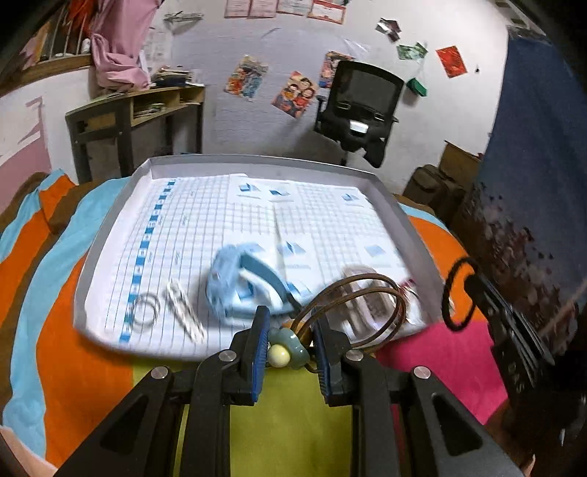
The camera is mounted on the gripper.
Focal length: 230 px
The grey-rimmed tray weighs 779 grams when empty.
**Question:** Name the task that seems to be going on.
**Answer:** Picking up or placing small items at a tray

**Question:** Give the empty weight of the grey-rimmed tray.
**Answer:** 779 grams

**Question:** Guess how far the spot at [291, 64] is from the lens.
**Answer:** roughly 132.9 cm

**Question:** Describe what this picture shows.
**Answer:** A black gripper holds a bundle of thin brown loops with a pale green ornament in front of a grey-rimmed tray of small items on a colourful striped cloth, with a black office chair in the background.

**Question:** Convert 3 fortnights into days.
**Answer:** 42 days

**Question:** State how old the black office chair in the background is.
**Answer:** Can't tell its age from the photo

